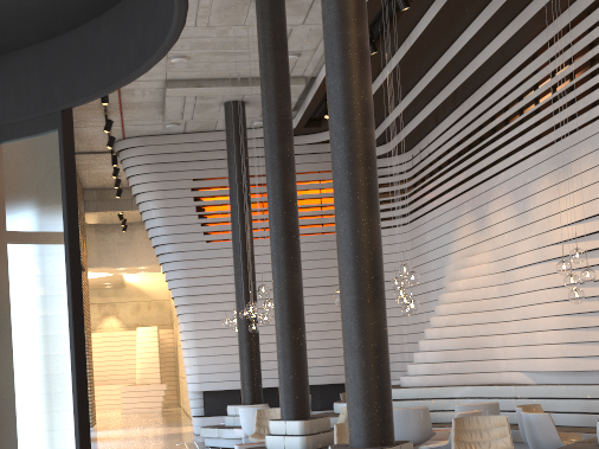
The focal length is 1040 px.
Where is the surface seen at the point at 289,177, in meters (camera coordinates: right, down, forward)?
(-0.13, -0.57, 12.96)

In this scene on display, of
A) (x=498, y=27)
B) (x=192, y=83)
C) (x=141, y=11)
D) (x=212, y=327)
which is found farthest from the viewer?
(x=212, y=327)

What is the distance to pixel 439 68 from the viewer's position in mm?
15824

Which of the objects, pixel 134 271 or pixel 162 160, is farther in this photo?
pixel 134 271

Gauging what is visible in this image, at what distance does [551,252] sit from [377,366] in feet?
18.8

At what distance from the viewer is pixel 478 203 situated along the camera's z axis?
1614cm

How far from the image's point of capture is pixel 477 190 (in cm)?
1617

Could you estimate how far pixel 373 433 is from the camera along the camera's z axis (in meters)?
8.24

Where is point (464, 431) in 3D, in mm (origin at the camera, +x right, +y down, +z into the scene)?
(1672, 2097, 10442)

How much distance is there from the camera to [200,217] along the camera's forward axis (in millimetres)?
21420

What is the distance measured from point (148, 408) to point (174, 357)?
21.7ft

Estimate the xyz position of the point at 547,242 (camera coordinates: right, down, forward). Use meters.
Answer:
(3.18, 0.24, 13.46)

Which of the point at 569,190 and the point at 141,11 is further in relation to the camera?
the point at 569,190

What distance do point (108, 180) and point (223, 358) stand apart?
22.7ft

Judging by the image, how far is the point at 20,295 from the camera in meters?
4.10

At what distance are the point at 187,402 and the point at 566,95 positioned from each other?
1896cm

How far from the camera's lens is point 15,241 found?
413 cm

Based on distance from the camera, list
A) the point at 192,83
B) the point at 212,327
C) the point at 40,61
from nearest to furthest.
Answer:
the point at 40,61 < the point at 192,83 < the point at 212,327

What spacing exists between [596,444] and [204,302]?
1475 cm

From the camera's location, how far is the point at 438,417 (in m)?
15.2

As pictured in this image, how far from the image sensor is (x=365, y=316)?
8.36 metres

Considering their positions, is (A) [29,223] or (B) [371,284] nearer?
(A) [29,223]

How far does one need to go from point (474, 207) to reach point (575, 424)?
4.39m
